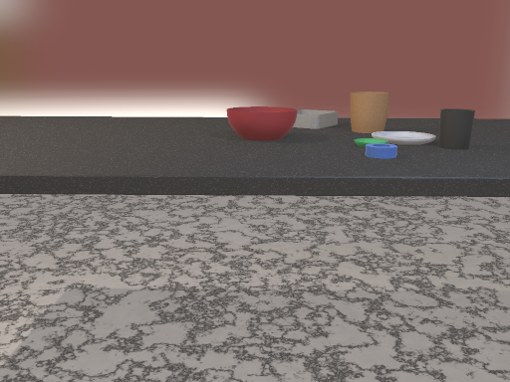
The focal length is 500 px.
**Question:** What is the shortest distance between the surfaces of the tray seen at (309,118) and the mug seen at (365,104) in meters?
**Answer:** 0.080

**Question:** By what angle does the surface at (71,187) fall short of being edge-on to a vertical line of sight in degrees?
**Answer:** 0

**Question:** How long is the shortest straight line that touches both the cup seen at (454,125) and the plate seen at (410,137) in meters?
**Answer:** 0.018

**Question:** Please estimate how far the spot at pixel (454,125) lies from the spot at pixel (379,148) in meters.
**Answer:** 0.199

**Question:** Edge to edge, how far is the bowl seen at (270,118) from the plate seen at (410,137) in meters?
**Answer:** 0.168

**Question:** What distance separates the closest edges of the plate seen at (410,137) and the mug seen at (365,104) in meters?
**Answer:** 0.069

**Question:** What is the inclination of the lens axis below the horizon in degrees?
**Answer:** 14

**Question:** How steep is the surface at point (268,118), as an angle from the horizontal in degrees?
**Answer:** 81

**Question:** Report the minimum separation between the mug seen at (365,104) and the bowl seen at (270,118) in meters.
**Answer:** 0.172

